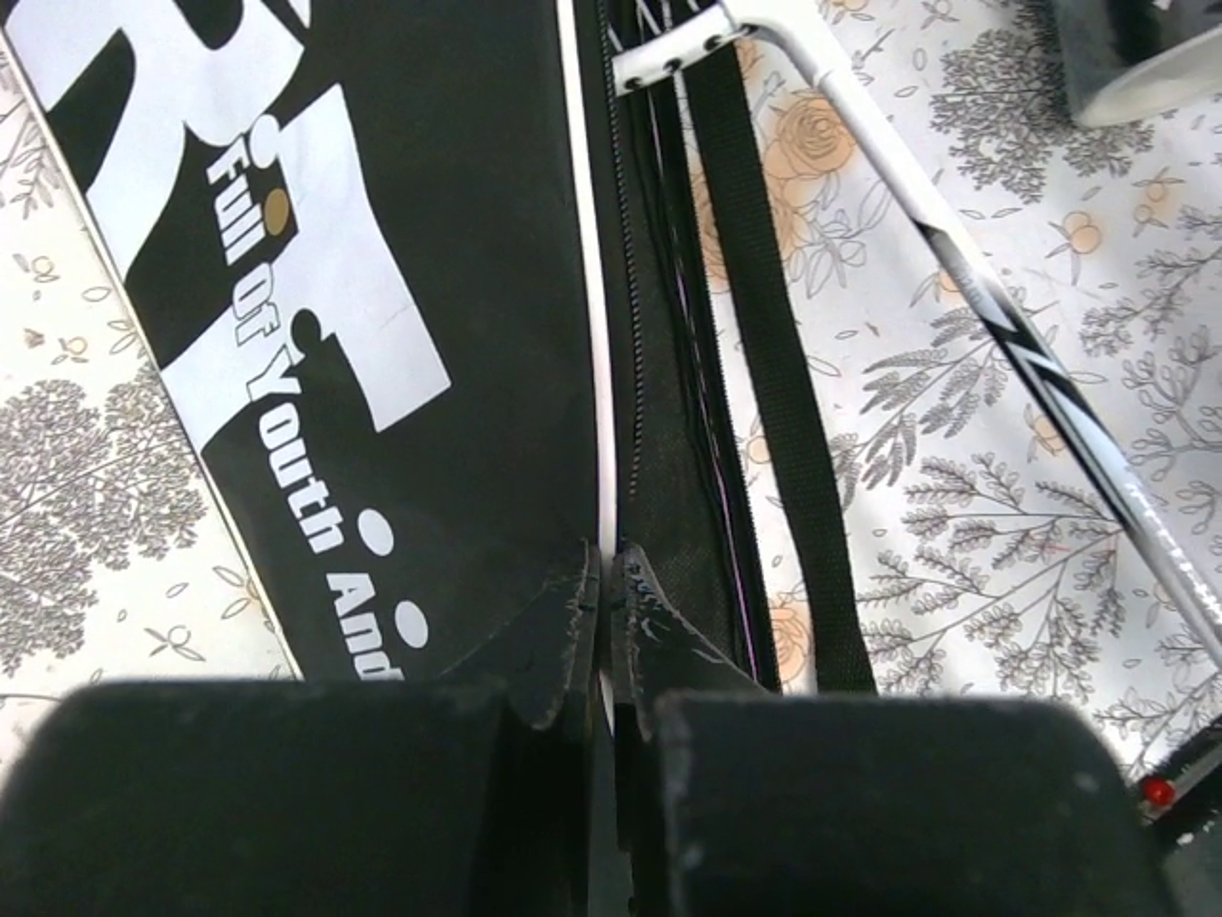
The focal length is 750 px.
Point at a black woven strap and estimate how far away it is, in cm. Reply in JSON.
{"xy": [791, 419], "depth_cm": 24.7}
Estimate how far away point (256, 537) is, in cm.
20.6
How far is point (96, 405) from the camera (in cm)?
24.0
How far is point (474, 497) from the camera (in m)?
0.161
